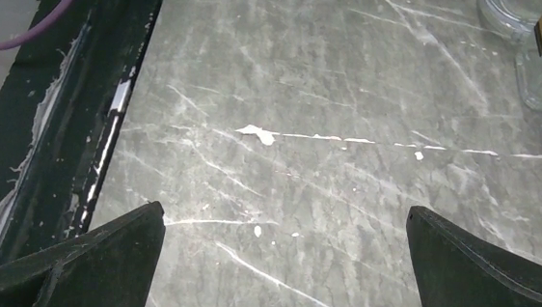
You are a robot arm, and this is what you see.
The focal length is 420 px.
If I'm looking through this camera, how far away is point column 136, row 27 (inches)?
16.5 in

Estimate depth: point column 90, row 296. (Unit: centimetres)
10.3 cm

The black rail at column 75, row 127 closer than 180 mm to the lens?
no

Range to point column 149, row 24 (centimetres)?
42.0 cm

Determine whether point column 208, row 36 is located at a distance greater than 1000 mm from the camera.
no

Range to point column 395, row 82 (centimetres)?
36.5 cm

